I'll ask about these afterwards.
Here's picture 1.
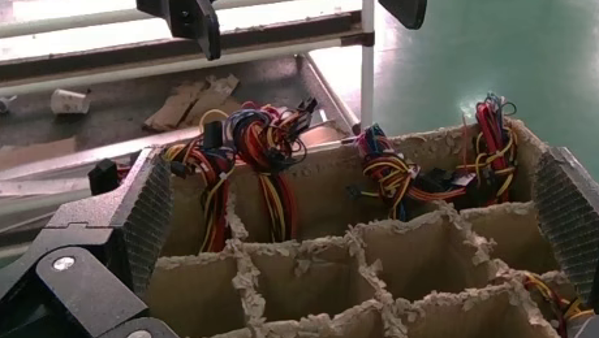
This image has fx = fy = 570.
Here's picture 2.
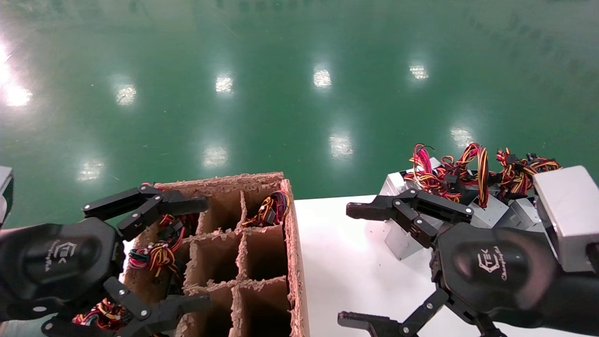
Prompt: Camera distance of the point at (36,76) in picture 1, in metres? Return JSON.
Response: {"result_m": 1.08}

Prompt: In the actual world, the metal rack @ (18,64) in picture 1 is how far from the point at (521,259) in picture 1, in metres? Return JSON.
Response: {"result_m": 0.96}

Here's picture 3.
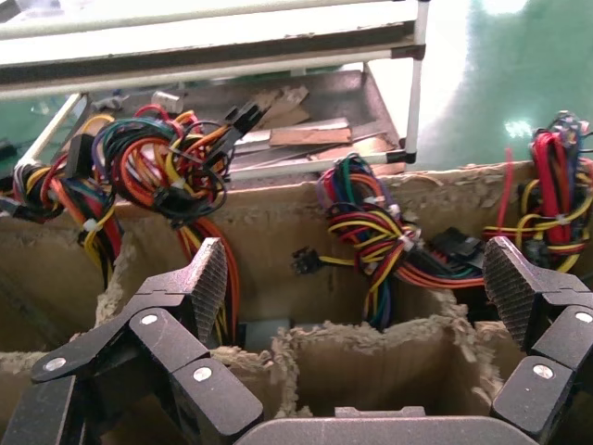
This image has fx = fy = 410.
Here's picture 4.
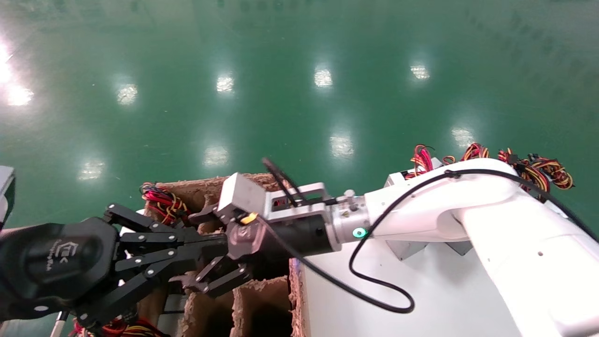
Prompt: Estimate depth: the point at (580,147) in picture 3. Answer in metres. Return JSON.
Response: {"result_m": 0.21}

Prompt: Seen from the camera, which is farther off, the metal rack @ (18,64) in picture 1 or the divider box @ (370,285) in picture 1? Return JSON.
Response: {"result": "metal rack"}

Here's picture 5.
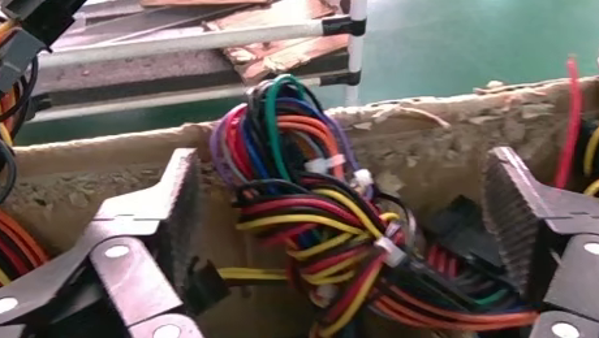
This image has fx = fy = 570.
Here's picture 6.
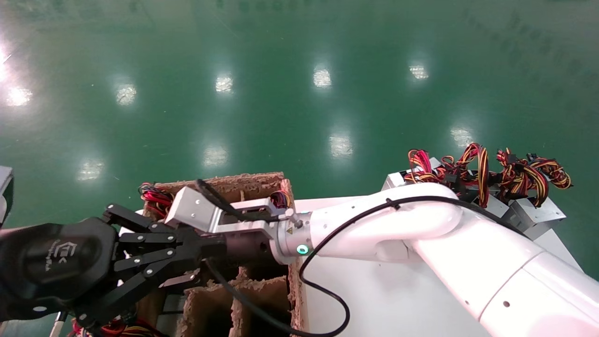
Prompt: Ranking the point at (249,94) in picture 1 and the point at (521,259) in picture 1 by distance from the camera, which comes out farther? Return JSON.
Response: {"result": "point at (249,94) in picture 1"}

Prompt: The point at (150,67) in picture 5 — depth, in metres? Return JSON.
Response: {"result_m": 1.01}

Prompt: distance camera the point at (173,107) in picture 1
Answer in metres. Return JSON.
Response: {"result_m": 1.65}

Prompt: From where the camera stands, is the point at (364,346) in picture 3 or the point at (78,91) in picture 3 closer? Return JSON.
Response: {"result": "point at (364,346) in picture 3"}

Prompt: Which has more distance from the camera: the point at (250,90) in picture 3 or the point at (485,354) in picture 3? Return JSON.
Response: {"result": "point at (250,90) in picture 3"}

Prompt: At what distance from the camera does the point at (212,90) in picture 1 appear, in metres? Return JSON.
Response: {"result_m": 1.71}

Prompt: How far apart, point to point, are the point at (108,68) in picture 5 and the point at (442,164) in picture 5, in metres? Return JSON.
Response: {"result_m": 0.91}

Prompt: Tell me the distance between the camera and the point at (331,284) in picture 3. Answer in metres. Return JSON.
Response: {"result_m": 0.28}

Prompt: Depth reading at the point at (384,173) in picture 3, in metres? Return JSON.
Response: {"result_m": 1.08}

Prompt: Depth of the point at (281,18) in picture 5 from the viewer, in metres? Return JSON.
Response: {"result_m": 1.06}

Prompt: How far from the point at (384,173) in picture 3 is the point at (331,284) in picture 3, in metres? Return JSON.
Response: {"result_m": 0.85}

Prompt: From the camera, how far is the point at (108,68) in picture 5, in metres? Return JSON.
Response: {"result_m": 1.00}

